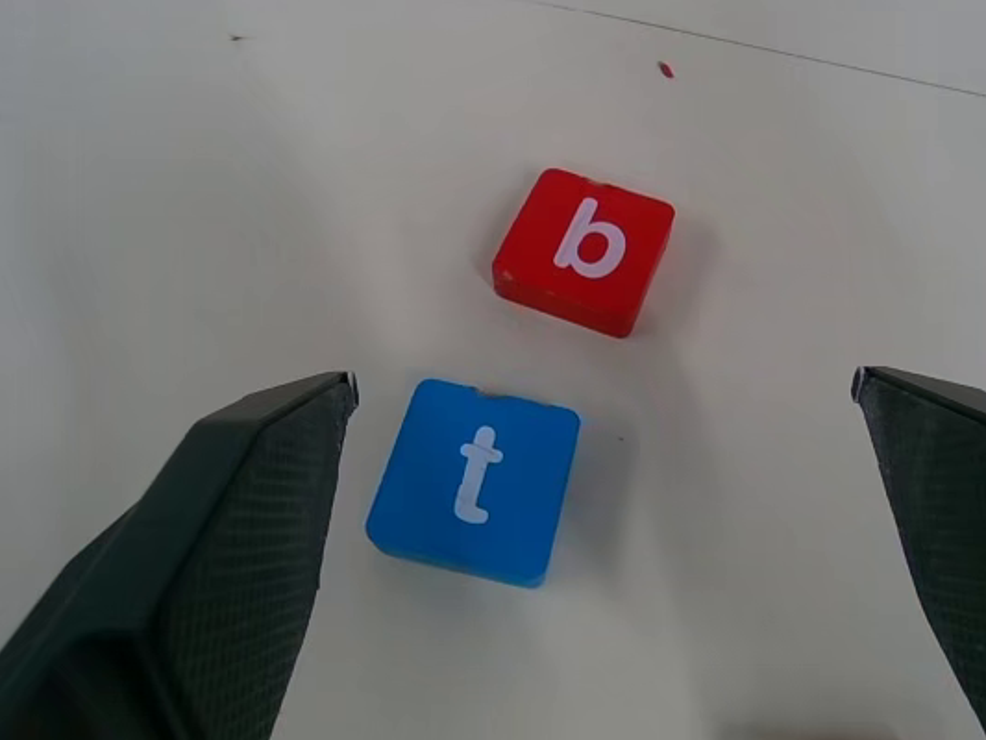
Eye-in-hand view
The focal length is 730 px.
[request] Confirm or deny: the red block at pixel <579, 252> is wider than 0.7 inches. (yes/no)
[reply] yes
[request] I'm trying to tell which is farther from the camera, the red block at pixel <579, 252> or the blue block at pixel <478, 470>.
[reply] the red block
